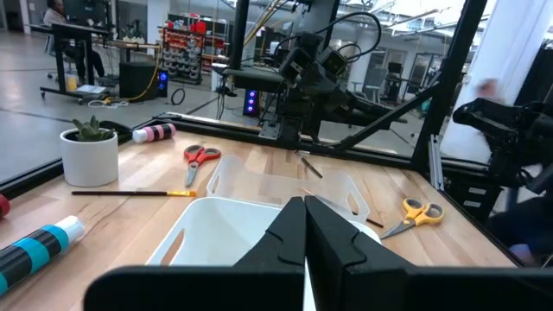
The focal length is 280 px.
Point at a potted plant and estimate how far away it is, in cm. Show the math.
Pixel: (89, 142)
Edge pixels: (87, 122), (91, 186)
Apparent span = sqrt((91 - 87)^2 + (186 - 122)^2) = 64 px
Physical span ≈ 9.8 cm
Distance from the camera = focal length * physical span / apparent span = 280 * 9.8 / 64 = 42.9 cm
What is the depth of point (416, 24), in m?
3.829
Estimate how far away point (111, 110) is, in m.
3.494
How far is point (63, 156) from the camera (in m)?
0.415
